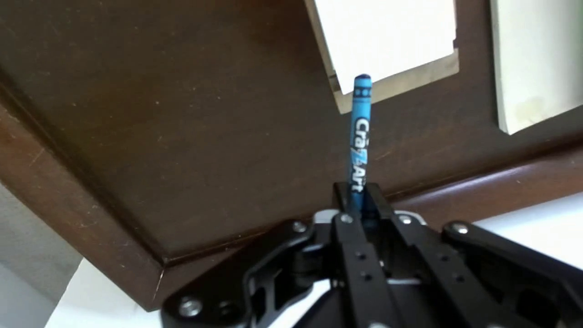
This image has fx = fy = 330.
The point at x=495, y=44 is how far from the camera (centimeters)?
22.6
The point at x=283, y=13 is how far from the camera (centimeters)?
20.6
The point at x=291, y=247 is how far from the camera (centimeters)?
11.0
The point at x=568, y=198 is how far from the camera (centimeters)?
32.0
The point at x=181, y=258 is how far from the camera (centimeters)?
32.7
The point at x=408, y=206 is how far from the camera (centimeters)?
29.5
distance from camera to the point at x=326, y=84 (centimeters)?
23.5
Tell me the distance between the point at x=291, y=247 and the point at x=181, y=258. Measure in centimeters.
25.1
